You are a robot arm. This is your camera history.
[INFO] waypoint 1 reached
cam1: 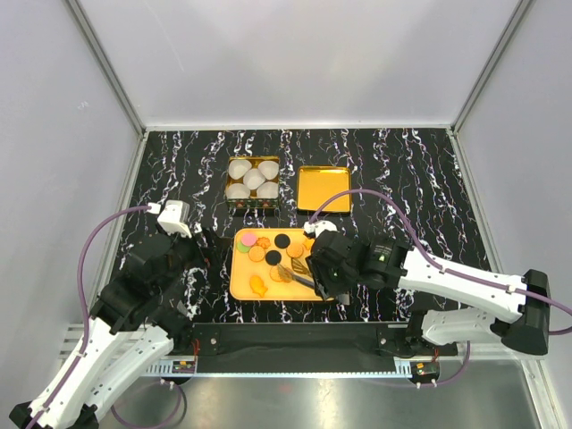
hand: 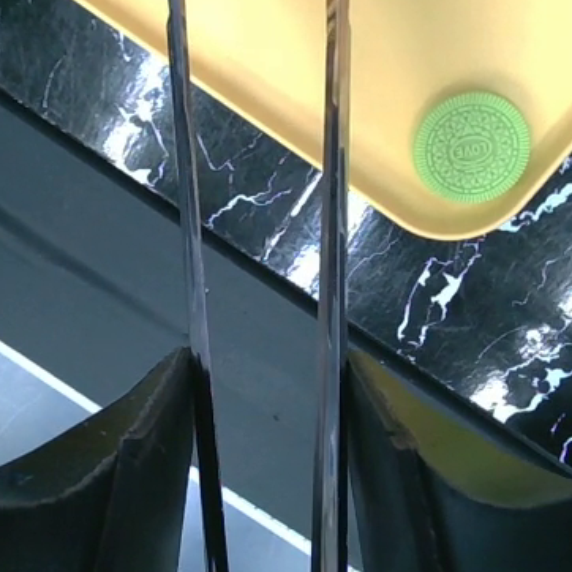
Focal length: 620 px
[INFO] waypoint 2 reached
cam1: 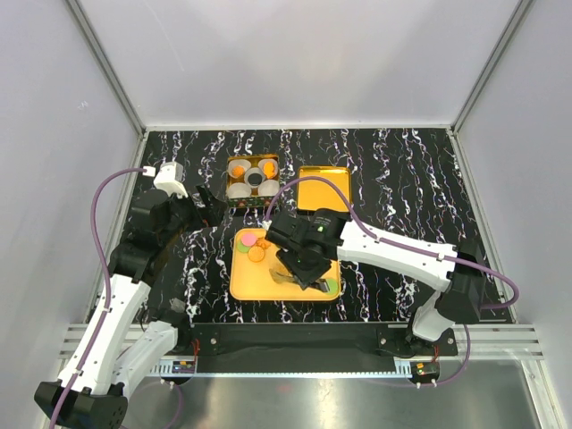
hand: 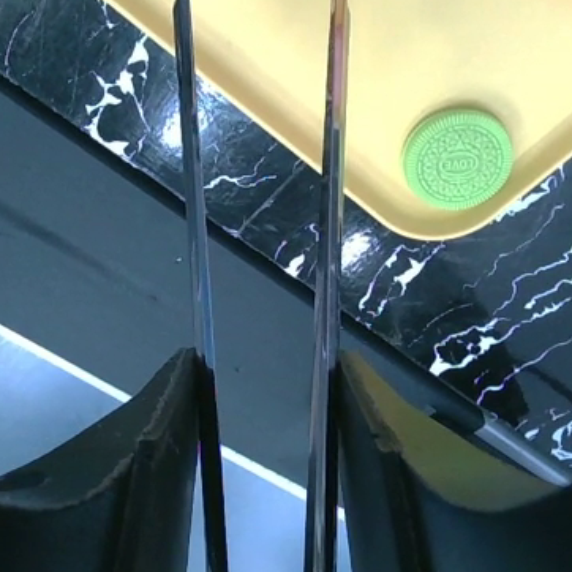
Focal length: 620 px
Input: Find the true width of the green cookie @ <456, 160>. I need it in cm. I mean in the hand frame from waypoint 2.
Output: 4.4
